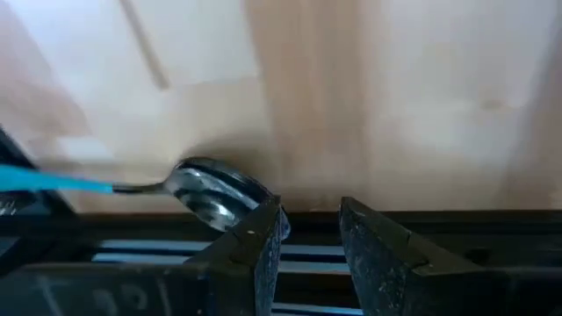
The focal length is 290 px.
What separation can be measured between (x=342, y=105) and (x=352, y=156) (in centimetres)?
2.2

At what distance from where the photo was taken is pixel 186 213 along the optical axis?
15.0cm

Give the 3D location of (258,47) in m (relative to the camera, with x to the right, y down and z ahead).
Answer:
(-0.009, -0.037, 0.092)

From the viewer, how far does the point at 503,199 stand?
0.111 meters

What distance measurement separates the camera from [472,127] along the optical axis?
3.76 inches

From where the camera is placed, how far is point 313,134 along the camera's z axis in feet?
0.354

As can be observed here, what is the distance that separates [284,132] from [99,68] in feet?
0.243

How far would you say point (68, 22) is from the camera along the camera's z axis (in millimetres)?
99

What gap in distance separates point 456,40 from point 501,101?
26mm

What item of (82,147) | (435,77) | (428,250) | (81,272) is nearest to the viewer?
(81,272)

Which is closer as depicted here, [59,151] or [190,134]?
[190,134]

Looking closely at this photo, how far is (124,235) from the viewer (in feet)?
0.487

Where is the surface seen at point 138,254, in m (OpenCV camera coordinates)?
(-0.076, 0.048, 0.146)

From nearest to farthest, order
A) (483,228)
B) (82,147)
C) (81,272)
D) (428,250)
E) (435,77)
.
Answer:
1. (81,272)
2. (428,250)
3. (435,77)
4. (483,228)
5. (82,147)

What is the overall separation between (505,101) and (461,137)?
1.6cm

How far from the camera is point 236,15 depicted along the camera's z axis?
8.8 centimetres

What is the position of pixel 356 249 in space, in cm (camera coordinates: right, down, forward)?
(2.3, 2.9, 9.2)

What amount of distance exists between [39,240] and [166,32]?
141mm

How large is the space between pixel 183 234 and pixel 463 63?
137 mm

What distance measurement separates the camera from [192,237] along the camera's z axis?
14.2 centimetres

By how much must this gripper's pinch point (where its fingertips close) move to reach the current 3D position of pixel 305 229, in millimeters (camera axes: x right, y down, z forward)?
(-1, 13, 23)

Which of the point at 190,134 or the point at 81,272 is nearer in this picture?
the point at 81,272

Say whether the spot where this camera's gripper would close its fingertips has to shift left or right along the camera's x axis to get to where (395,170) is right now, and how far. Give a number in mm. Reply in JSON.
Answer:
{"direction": "right", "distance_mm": 32}

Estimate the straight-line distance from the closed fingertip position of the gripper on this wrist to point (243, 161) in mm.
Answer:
36

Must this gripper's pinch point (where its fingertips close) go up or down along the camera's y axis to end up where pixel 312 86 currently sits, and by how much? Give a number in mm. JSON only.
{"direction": "up", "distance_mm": 44}

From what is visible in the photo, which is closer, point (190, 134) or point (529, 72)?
point (529, 72)

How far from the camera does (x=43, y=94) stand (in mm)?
119
